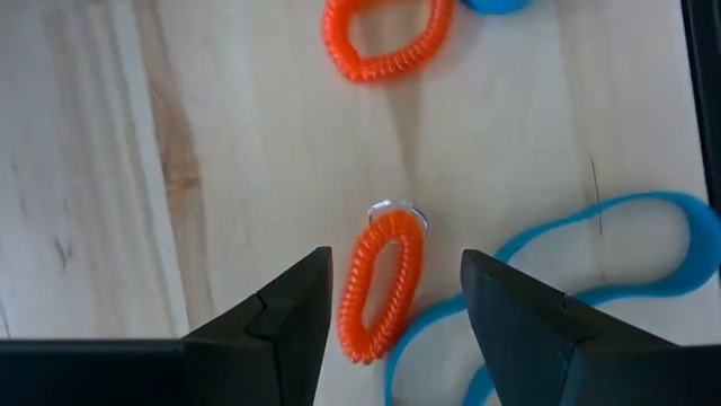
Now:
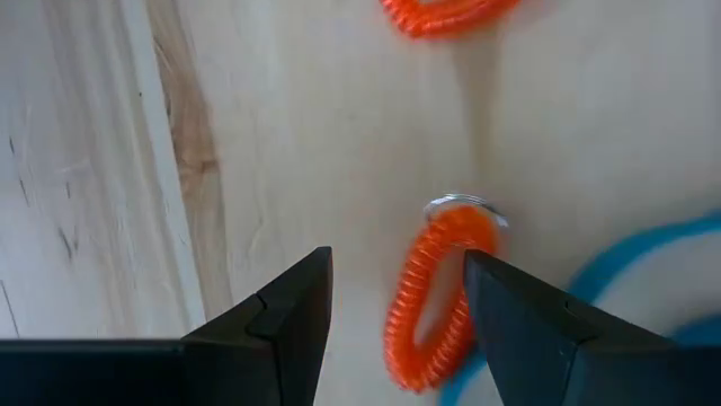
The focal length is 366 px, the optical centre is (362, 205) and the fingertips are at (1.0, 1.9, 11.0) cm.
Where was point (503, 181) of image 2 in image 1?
[426, 189]
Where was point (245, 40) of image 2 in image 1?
[224, 83]
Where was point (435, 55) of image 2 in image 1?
[372, 96]
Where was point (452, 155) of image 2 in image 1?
[387, 170]
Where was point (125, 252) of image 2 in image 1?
[116, 258]
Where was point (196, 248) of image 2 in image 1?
[180, 254]
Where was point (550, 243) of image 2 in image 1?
[463, 236]
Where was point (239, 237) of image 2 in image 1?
[217, 242]
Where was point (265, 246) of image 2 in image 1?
[240, 249]
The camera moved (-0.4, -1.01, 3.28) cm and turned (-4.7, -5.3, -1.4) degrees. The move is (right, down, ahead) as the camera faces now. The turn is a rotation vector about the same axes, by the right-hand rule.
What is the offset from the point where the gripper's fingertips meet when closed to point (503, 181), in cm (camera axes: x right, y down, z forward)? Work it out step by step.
Same point in image 1: (426, 189)
Lens distortion: small
Corrected for the turn = (426, 189) rotated by (4.7, 5.3, 1.4) degrees = (463, 160)
Shift in x = 463 - 503 = -40 px
Pixels from centre = 463 - 362 = 101 px
Depth = (focal length × move right - pixels from centre × move ahead) / shift = (366 × (-0.4) - 101 × 3.28) / (-40) = (-146.4 - 331.28) / (-40) = -477.68 / (-40) = 11.9 cm
Right of the camera = (x - centre x) × depth / focal length = (503 - 362) × 11.9 / 366 = 4.6 cm
Down from the camera = (y - centre y) × depth / focal length = (181 - 205) × 11.9 / 366 = -0.8 cm
From the fingertips = (right, down, depth) - fingertips = (4.6, -0.8, 11.9) - (1.0, 1.9, 11.0) = (3.6, -2.7, 0.9) cm
Would closing now pinch that exact spot? no
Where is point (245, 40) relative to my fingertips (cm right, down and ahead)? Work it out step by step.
Same point in image 1: (224, 83)
Lens distortion: small
Corrected for the turn = (224, 83) rotated by (4.7, 5.3, 1.4) degrees = (261, 50)
Shift in x = 261 - 245 = 16 px
Pixels from centre = 261 - 362 = -101 px
Depth = (focal length × move right - pixels from centre × move ahead) / shift = (366 × (-0.4) - (-101) × 3.28) / 16 = (-146.4 - (-331.28)) / 16 = 184.88 / 16 = 11.6 cm
Right of the camera = (x - centre x) × depth / focal length = (245 - 362) × 11.6 / 366 = -3.7 cm
Down from the camera = (y - centre y) × depth / focal length = (40 - 205) × 11.6 / 366 = -5.2 cm
From the fingertips = (right, down, depth) - fingertips = (-3.7, -5.2, 11.6) - (1.0, 1.9, 11.0) = (-4.7, -7.1, 0.6) cm
Would closing now pinch that exact spot? no
